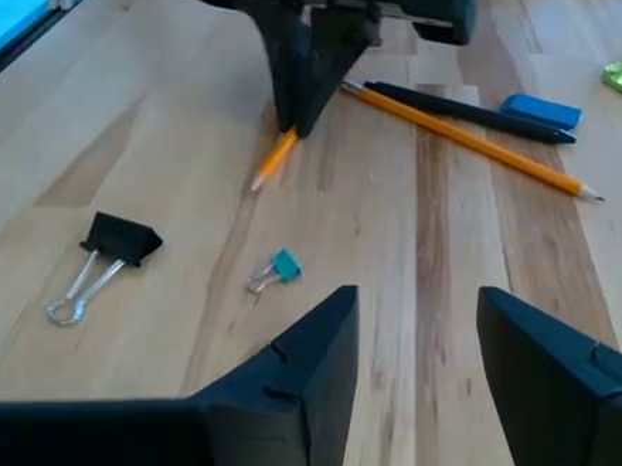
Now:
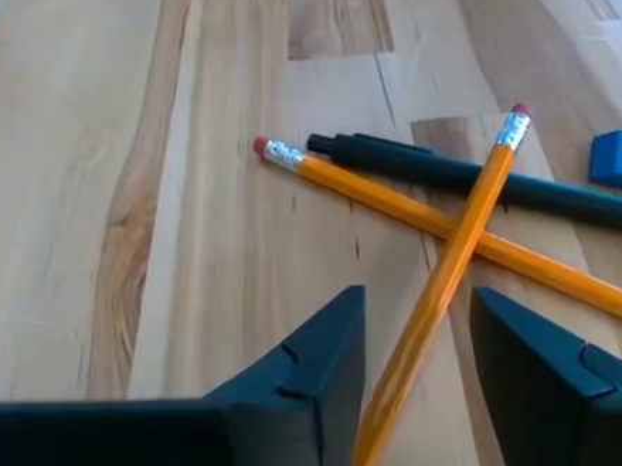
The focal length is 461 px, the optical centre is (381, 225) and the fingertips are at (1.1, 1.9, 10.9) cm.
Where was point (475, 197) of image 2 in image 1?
[442, 113]
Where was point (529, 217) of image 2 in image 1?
[465, 123]
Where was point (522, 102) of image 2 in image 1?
[476, 82]
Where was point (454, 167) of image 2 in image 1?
[433, 98]
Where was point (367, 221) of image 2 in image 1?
[387, 116]
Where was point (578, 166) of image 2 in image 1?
[496, 108]
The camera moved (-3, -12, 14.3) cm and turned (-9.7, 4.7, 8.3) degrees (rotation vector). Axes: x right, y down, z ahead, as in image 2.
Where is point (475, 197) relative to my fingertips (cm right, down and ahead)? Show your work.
In image 1: (442, 113)
Lens distortion: small
Without the rotation = (442, 113) rotated by (9.7, -4.7, -8.3) degrees = (383, 22)
Disparity in y = 22 − 197 = -175 px
Pixels from centre = 22 − 225 = -203 px
Depth = (focal length × move down − pixels from centre × move ahead) ÷ disparity = (461 × (-12) − (-203) × 14.3) ÷ (-175) = (-5532 − (-2902.9)) ÷ (-175) = -2629.1 ÷ (-175) = 15.0 cm
Right of the camera = (x − centre x) × depth ÷ focal length = (475 − 381) × 15.0 ÷ 461 = 3.1 cm
Down from the camera = (y − centre y) × depth ÷ focal length = (197 − 225) × 15.0 ÷ 461 = -0.9 cm
Offset = (right, down, depth) − fingertips = (3.1, -0.9, 15.0) − (1.1, 1.9, 10.9) = (2.0, -2.8, 4.1) cm
Between the fingers? no
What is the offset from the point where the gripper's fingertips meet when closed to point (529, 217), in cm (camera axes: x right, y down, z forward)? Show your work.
In image 1: (465, 123)
Lens distortion: small
Without the rotation = (465, 123) rotated by (9.7, -4.7, -8.3) degrees = (408, 30)
Disparity in y = 30 − 217 = -187 px
Pixels from centre = 30 − 225 = -195 px
Depth = (focal length × move down − pixels from centre × move ahead) ÷ disparity = (461 × (-12) − (-195) × 14.3) ÷ (-187) = (-5532 − (-2788.5)) ÷ (-187) = -2743.5 ÷ (-187) = 14.7 cm
Right of the camera = (x − centre x) × depth ÷ focal length = (529 − 381) × 14.7 ÷ 461 = 4.7 cm
Down from the camera = (y − centre y) × depth ÷ focal length = (217 − 225) × 14.7 ÷ 461 = -0.3 cm
Offset = (right, down, depth) − fingertips = (4.7, -0.3, 14.7) − (1.1, 1.9, 10.9) = (3.6, -2.2, 3.8) cm
Between the fingers? no
